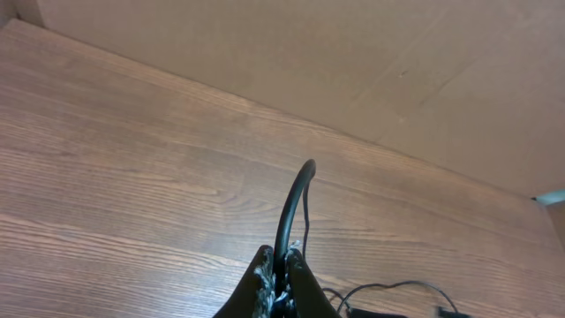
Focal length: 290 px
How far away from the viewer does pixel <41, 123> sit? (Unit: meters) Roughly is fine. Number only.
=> 0.50
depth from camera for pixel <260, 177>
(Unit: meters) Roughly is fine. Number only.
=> 0.62
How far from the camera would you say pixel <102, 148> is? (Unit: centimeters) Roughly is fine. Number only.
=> 52
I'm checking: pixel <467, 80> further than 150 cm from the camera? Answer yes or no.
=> No.
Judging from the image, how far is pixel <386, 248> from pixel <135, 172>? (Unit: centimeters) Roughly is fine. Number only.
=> 56
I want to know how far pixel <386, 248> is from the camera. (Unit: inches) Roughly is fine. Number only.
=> 26
